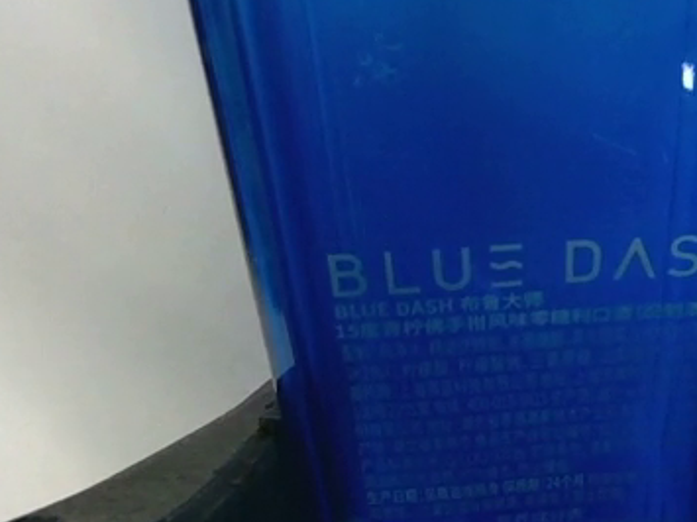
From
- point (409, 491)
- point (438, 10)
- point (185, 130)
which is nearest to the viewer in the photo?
point (438, 10)

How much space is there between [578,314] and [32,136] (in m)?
0.169

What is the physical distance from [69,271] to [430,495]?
14.4cm

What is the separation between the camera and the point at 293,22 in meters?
0.082

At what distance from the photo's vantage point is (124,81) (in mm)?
220

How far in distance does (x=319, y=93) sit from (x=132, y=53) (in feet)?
0.482

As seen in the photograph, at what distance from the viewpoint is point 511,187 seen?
0.283 feet

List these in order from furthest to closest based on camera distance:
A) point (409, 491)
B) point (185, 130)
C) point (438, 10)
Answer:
point (185, 130) > point (409, 491) > point (438, 10)

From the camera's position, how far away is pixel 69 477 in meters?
0.227

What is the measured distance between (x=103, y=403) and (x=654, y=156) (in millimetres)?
173

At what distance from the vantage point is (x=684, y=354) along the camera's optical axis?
0.093m

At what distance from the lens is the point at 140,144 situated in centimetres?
22.0

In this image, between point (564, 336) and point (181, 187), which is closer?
point (564, 336)

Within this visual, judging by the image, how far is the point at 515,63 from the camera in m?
0.081

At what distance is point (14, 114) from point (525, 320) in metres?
0.169

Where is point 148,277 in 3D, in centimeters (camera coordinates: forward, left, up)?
(22.1, 4.6, -0.4)

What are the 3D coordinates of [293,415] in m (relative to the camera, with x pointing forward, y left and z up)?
(0.106, 0.006, -0.019)

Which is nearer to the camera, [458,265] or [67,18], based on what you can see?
[458,265]

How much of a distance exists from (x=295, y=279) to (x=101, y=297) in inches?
5.48

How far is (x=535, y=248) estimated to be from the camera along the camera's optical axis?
8.9 centimetres

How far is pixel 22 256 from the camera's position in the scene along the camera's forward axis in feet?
0.744

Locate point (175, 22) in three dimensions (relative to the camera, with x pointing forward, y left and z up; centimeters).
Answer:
(21.7, 4.0, 5.7)

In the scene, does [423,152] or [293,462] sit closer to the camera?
[423,152]
